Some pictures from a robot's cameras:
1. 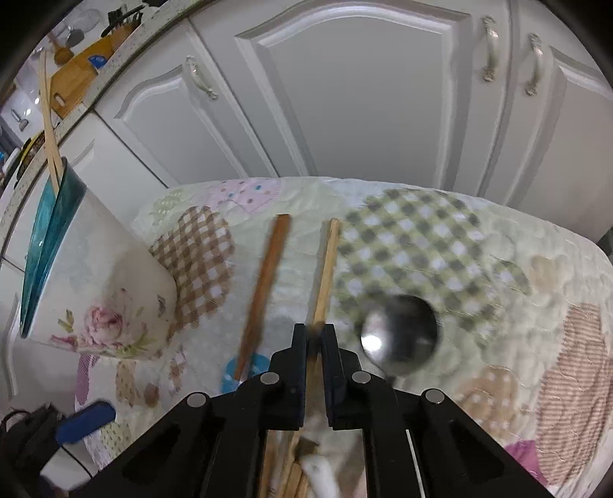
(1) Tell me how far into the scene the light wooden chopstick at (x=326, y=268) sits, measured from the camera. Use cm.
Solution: 14.1 cm.
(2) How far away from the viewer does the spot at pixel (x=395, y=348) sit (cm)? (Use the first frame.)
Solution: 10.1 cm.
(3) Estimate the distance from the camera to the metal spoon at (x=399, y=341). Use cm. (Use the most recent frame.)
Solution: 10.0 cm.
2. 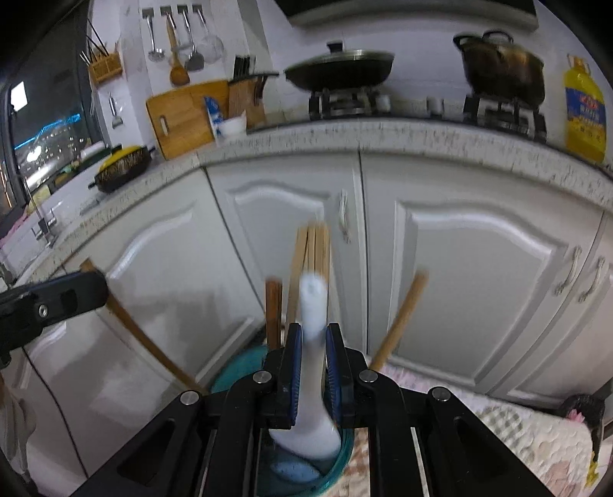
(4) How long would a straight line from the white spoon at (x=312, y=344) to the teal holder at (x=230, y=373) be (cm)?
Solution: 8.8 cm.
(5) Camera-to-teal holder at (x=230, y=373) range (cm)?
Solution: 17.1 cm.
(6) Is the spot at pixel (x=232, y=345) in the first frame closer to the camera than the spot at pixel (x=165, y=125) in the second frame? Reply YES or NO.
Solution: YES.
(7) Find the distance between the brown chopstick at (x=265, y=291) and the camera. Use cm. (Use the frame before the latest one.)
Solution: 14.8 cm.
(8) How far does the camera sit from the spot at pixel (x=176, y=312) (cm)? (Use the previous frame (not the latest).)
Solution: 16.6 cm.
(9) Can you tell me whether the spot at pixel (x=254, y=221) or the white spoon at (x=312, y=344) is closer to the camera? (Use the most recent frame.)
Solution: The white spoon at (x=312, y=344).
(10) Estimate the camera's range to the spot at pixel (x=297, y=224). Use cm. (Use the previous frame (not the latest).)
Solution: 16.4 cm.
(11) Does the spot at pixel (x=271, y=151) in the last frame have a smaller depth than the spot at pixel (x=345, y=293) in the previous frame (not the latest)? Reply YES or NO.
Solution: NO.
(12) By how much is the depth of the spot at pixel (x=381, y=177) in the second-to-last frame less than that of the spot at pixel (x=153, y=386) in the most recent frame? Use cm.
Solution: 13.2 cm.
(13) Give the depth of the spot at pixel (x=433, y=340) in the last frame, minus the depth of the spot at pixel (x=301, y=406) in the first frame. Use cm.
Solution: 44.9 cm.
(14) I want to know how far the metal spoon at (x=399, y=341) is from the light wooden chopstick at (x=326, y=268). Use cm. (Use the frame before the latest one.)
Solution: 6.2 cm.
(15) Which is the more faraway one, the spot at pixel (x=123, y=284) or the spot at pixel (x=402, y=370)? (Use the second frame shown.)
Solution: The spot at pixel (x=402, y=370).
